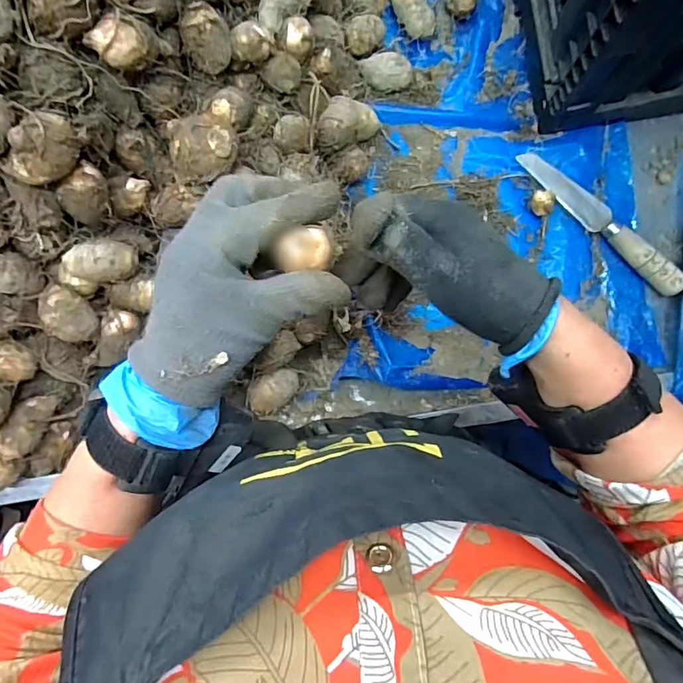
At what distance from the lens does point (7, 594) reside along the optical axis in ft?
0.840

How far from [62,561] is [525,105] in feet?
1.801

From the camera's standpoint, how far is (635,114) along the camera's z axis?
19.42 inches

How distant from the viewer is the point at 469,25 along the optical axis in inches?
19.37

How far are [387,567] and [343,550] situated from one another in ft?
0.068

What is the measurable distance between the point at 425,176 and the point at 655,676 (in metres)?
0.429

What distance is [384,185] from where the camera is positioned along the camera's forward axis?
1.584 ft

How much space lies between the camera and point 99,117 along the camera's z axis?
0.350m

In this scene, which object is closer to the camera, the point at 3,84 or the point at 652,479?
the point at 652,479

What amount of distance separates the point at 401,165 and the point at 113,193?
0.271 meters

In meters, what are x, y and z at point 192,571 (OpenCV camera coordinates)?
(-0.058, 0.089, 0.186)

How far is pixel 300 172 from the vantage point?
41.4cm

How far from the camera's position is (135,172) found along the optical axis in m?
0.391

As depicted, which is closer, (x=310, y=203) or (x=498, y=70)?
(x=310, y=203)

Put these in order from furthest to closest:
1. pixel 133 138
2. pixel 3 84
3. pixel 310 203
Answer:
pixel 133 138, pixel 3 84, pixel 310 203

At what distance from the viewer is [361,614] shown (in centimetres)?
17.7

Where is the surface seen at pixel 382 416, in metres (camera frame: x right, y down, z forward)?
(0.036, 0.066, 0.418)

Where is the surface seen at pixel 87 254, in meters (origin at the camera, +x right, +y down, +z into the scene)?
(-0.196, -0.068, 0.370)

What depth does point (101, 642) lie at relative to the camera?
0.607 feet

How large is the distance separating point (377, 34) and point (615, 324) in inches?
14.85

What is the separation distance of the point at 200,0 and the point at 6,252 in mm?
239

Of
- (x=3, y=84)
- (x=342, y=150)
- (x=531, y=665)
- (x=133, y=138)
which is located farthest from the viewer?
(x=342, y=150)

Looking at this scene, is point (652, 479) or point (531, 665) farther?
point (652, 479)
